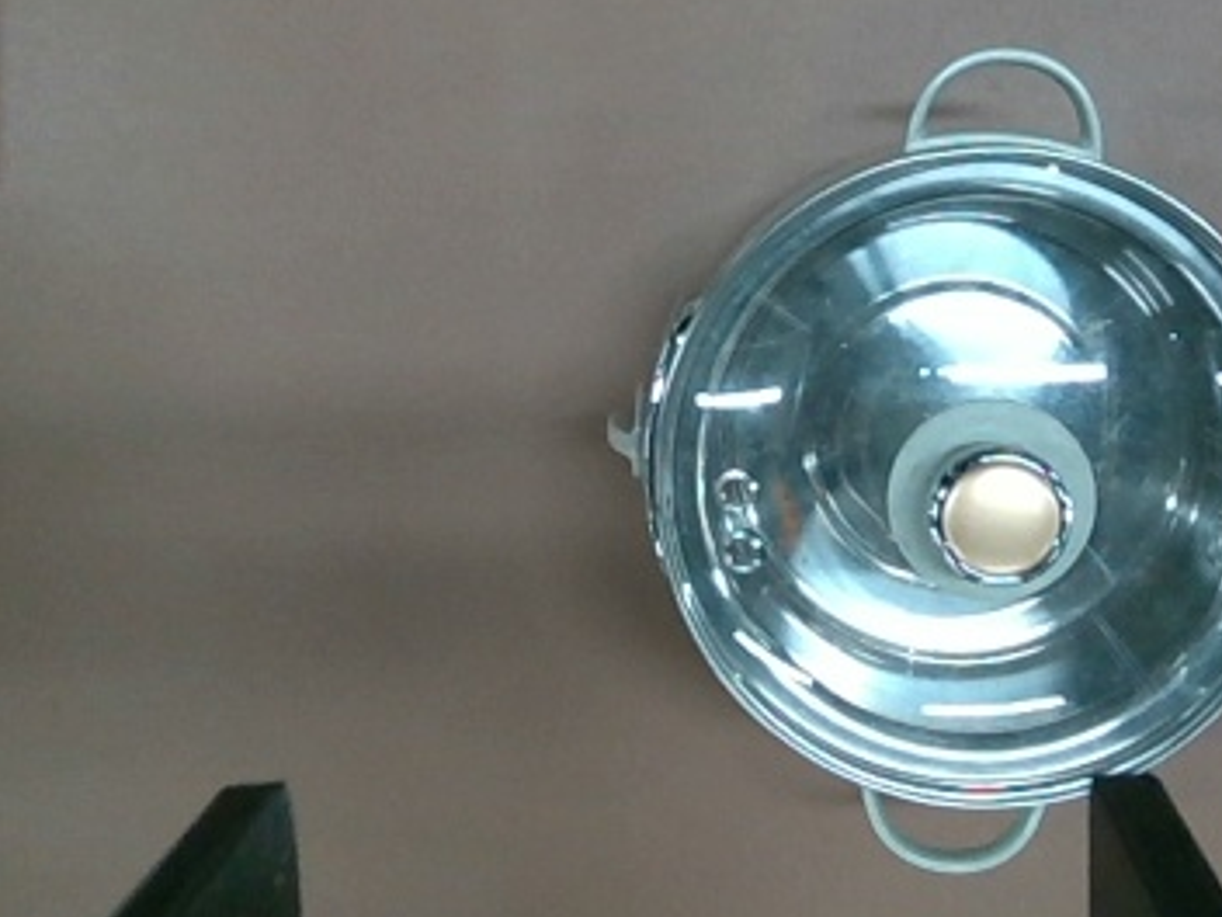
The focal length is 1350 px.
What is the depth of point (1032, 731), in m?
0.52
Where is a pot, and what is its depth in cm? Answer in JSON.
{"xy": [984, 498], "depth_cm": 43.3}
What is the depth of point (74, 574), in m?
0.64
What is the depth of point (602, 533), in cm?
62.6
